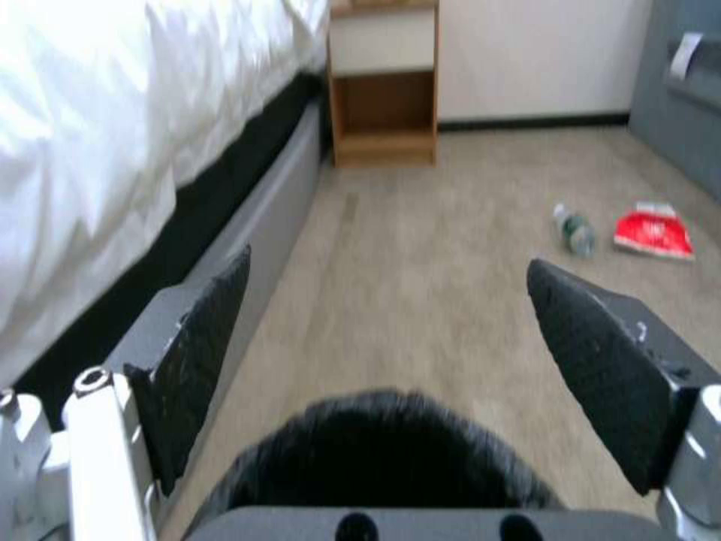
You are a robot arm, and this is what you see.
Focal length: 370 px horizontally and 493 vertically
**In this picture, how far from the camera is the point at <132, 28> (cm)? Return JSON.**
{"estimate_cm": 42.0}

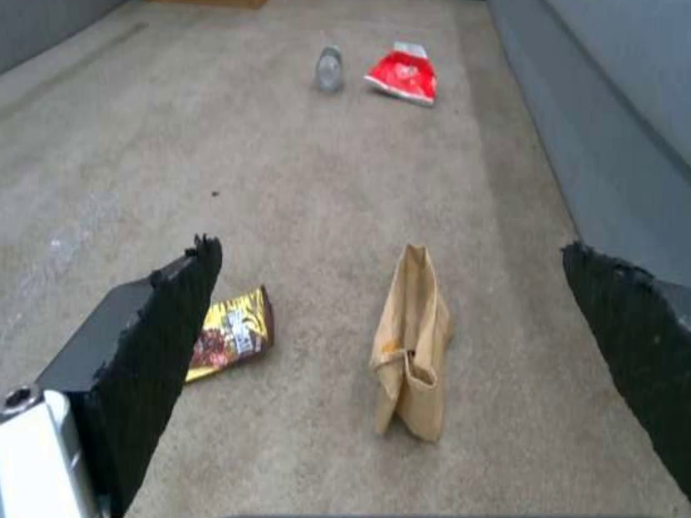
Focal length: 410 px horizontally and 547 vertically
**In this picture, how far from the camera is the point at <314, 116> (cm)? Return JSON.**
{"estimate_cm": 87.0}

